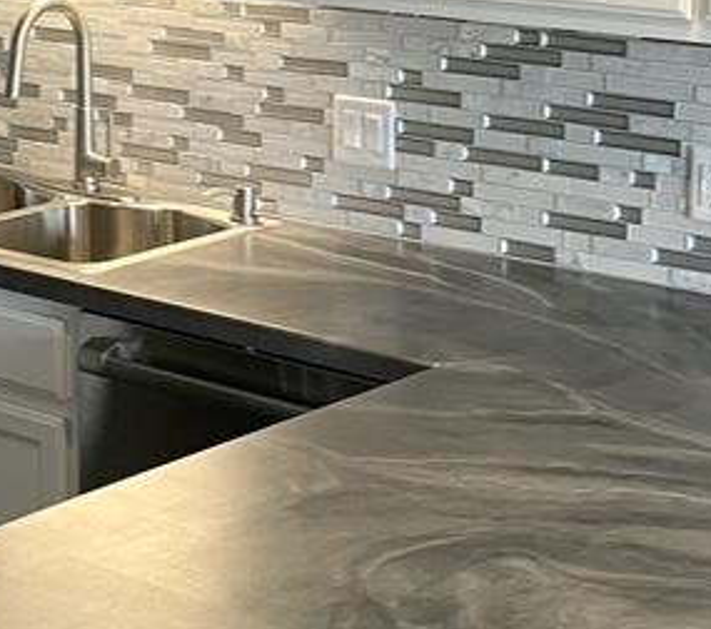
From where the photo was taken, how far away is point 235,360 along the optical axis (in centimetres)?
329

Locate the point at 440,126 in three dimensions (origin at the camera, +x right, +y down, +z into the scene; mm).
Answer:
(140, -312, 3674)

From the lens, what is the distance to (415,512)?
7.97ft

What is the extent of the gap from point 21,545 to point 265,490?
315mm

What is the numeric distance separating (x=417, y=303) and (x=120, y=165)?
0.96 metres

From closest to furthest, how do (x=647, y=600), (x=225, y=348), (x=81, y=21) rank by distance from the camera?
(x=647, y=600) → (x=225, y=348) → (x=81, y=21)

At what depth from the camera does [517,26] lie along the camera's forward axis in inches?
126

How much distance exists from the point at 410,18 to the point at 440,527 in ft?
4.81

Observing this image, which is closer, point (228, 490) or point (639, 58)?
point (228, 490)

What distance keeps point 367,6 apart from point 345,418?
2.71 ft

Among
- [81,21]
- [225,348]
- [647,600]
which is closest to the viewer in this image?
[647,600]

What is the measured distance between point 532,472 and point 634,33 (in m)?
0.75

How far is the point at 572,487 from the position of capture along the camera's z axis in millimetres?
2541

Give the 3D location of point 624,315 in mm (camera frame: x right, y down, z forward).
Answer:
(402, 2, 3325)

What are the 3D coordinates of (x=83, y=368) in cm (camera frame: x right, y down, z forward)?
(-43, 9, 349)

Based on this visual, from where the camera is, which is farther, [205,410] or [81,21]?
[81,21]

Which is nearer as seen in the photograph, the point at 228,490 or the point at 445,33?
the point at 228,490

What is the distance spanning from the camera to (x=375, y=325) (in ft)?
10.6

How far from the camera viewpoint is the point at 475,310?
131 inches

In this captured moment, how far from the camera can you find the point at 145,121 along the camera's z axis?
13.4 ft

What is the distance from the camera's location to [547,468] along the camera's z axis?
2612 millimetres

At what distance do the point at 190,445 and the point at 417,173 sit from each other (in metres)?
0.65

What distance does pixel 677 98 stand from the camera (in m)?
3.38
